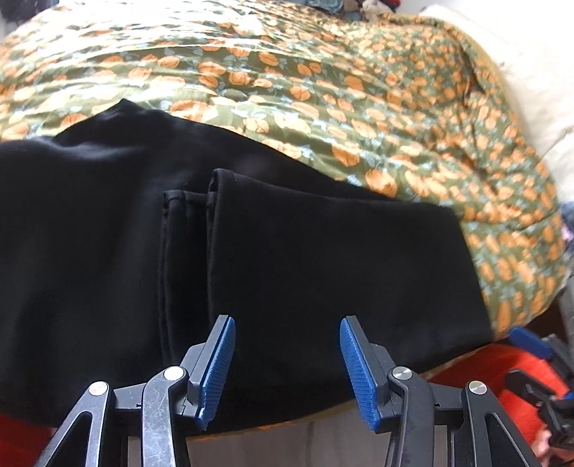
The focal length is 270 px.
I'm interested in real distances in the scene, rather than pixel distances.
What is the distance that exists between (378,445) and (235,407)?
714 millimetres

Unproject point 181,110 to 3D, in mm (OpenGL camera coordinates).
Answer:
(-121, 145, -269)

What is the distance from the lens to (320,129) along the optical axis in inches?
13.47

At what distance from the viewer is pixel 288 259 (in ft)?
0.60

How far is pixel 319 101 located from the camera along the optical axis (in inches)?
16.30

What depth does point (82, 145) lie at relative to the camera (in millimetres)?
174

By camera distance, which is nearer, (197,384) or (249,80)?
(197,384)

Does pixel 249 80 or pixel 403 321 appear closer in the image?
pixel 403 321

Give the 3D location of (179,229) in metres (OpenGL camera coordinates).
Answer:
(-0.073, 0.003, -0.170)

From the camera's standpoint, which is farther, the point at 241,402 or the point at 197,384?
the point at 241,402

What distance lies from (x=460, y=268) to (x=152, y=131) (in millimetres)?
351

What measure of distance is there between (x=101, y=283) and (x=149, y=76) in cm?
31.6

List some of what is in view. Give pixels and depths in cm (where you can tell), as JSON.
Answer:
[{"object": "flowered bedspread", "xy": [332, 89], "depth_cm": 45.9}, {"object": "white pillow", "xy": [547, 111]}]

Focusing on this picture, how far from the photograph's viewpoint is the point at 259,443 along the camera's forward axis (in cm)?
47.7

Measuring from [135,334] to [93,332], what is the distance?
28 millimetres

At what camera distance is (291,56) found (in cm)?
46.8

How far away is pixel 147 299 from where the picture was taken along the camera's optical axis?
14.3 cm

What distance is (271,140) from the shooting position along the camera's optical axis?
0.930ft
